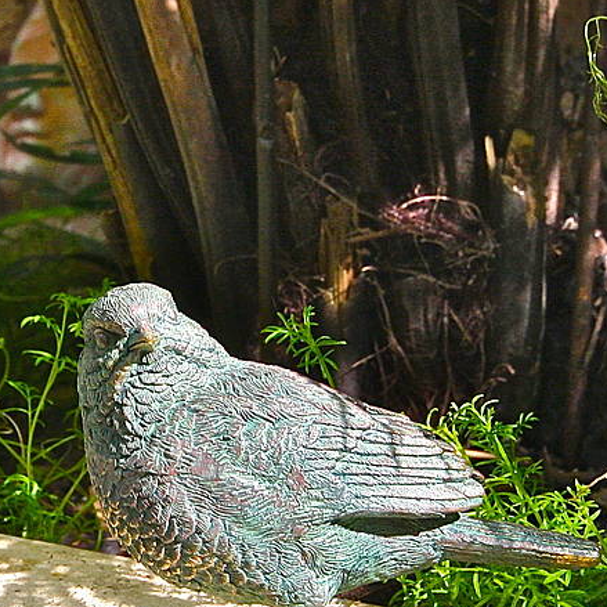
Along the viewing direction, how far away is the bird sculpture at (x=268, y=495)? I need it in cm. Return JSON.
Answer:
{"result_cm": 79.0}
